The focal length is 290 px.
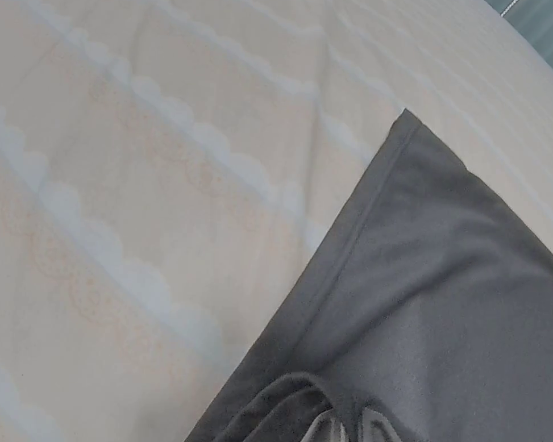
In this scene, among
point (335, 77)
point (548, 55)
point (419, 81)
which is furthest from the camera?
point (548, 55)

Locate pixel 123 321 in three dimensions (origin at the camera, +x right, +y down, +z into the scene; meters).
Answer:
(-0.066, 0.039, 0.117)

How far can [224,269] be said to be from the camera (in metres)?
0.136

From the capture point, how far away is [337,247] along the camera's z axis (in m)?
0.151

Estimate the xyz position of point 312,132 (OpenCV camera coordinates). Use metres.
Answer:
(0.021, -0.057, 0.187)

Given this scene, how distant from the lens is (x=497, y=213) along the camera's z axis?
192 mm

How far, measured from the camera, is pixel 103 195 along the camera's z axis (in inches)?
5.43

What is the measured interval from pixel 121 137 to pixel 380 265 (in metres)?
0.154

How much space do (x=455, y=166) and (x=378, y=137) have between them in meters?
0.064

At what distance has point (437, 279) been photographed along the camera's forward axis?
0.147 m

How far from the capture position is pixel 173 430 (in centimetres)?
10.2

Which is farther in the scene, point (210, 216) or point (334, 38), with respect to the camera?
point (334, 38)

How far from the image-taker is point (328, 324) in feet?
0.412

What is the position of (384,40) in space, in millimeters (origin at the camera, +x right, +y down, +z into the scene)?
(106, -201, 285)

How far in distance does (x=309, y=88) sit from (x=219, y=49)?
72 millimetres

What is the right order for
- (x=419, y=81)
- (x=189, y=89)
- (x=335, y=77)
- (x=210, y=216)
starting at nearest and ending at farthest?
1. (x=210, y=216)
2. (x=189, y=89)
3. (x=335, y=77)
4. (x=419, y=81)

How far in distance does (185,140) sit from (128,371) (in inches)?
4.57

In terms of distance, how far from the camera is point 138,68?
17.9 cm

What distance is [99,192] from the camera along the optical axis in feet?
0.454

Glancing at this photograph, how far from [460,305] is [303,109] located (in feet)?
0.526

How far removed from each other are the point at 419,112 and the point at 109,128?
9.16 inches

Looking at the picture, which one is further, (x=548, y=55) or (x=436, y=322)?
(x=548, y=55)
